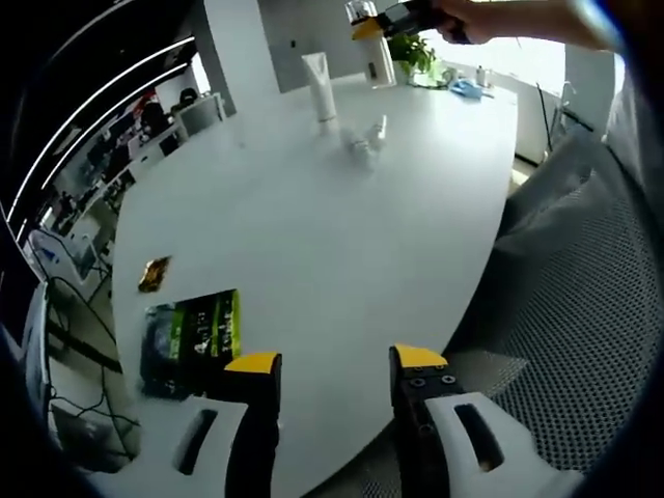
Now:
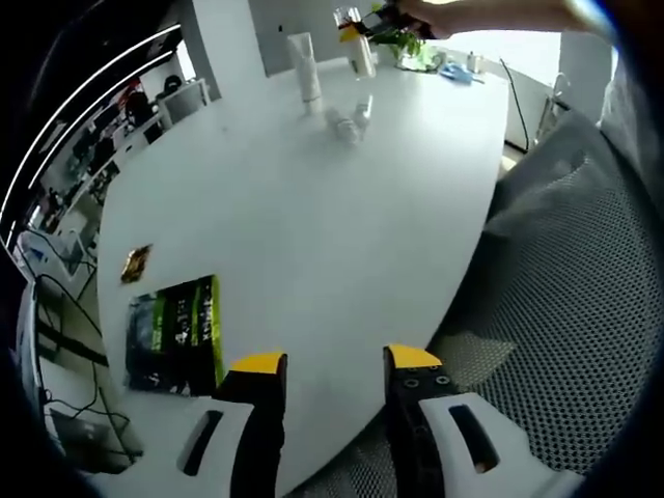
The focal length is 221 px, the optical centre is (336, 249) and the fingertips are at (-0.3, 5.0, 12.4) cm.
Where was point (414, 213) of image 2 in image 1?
[427, 231]
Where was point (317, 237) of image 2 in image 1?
[334, 254]
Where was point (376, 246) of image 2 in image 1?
[390, 263]
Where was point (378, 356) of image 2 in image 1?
[385, 358]
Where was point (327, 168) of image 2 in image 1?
[341, 187]
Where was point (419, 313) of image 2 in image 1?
[432, 326]
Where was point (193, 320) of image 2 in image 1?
[213, 331]
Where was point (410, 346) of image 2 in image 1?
[417, 347]
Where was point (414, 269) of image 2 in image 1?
[427, 284]
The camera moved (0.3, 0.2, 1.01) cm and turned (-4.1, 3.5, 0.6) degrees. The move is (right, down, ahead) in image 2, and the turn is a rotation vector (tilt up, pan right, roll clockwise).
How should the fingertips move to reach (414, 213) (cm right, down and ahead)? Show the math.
In image 1: (427, 231)
Lens distortion: small
Without the rotation = (427, 231) rotated by (4.1, -3.5, -0.6) degrees = (412, 215)
Shift in x = 412 - 414 = -2 px, too small to triangulate
Estimated depth ≈ 21.2 cm
Right of the camera ≈ 7.9 cm
Down from the camera ≈ -3.6 cm
From the fingertips = (right, down, depth) - fingertips = (7.9, -3.6, 21.2) - (-0.3, 5.0, 12.4) = (8.2, -8.6, 8.8) cm
Would the fingertips close on that exact spot? no
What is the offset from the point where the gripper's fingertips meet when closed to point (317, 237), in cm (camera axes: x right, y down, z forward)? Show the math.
In image 1: (334, 254)
Lens distortion: small
Without the rotation = (334, 254) rotated by (4.1, -3.5, -0.6) degrees = (320, 238)
Shift in x = 320 - 317 = 3 px, too small to triangulate
Estimated depth ≈ 20.7 cm
Right of the camera = (x - centre x) * depth / focal length = (317 - 336) * 20.7 / 221 = -1.8 cm
Down from the camera = (y - centre y) * depth / focal length = (237 - 249) * 20.7 / 221 = -1.1 cm
From the fingertips = (right, down, depth) - fingertips = (-1.8, -1.1, 20.7) - (-0.3, 5.0, 12.4) = (-1.5, -6.1, 8.3) cm
Would the fingertips close on that exact spot? no
